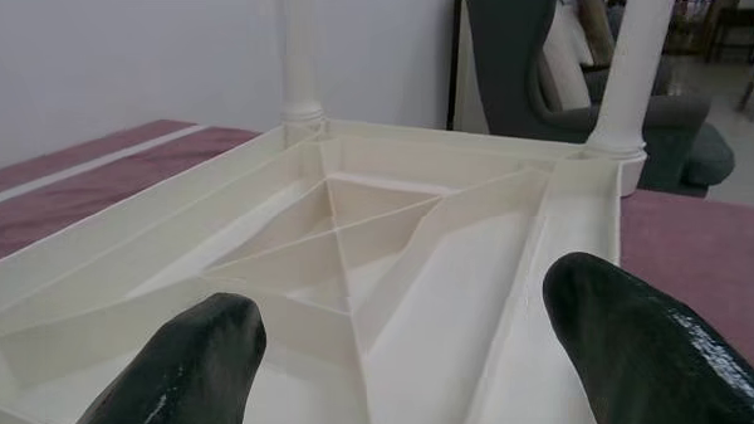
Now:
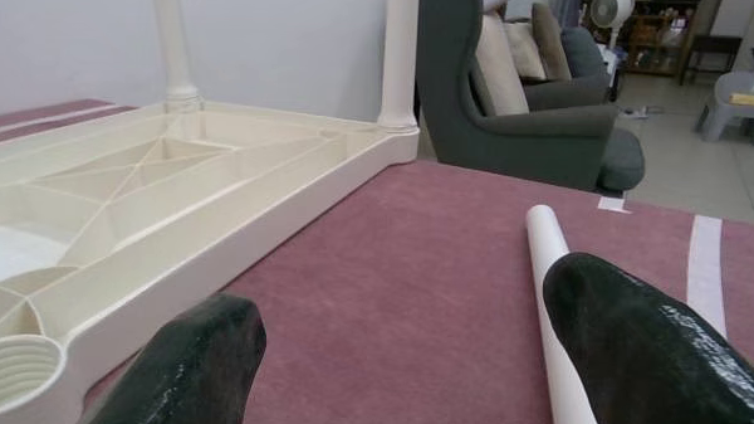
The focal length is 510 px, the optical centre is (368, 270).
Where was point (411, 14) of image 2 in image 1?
[649, 5]
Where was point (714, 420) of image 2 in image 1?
on the gripper
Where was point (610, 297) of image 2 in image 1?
on the gripper
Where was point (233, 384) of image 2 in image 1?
on the gripper
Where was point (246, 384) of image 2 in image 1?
on the gripper
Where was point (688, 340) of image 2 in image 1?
on the gripper
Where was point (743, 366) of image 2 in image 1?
on the gripper
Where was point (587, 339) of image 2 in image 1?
on the gripper
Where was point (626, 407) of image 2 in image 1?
on the gripper
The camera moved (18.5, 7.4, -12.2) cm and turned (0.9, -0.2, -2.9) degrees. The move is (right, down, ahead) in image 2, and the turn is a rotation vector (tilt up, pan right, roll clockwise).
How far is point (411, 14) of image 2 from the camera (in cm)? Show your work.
Match in image 1: (649, 5)
Lens distortion: small
With the camera's turn undone = (649, 5) rotated by (-0.9, 0.2, 2.9) degrees = (662, 29)
Disparity in x = 662 - 411 = 251 px
Pixels from centre = 662 - 368 = 294 px
Depth = (focal length · move right - pixels from centre · move ahead) / disparity = (510 · 18.5 - 294 · (-12.2)) / 251 = (9435 - (-3586.8)) / 251 = 13021.8 / 251 = 51.9 cm
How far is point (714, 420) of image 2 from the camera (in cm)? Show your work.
Match in image 1: it moves with the camera, so can't triangulate
Depth by eye ≈ 6.0 cm
